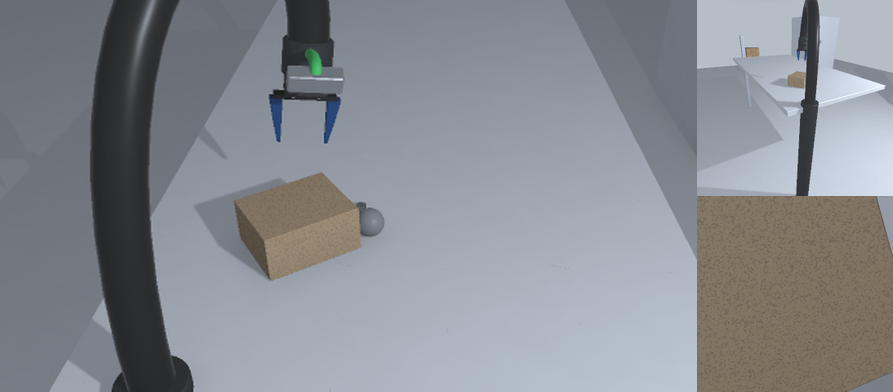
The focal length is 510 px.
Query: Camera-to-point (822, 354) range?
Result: about 0.242 m
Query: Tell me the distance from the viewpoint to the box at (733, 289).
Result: about 0.220 m
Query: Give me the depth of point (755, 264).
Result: about 0.219 m
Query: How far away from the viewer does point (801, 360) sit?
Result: about 0.240 m
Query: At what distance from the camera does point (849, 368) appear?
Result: about 0.249 m
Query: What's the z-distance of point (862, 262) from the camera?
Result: about 0.233 m
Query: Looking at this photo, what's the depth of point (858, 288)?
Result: about 0.237 m
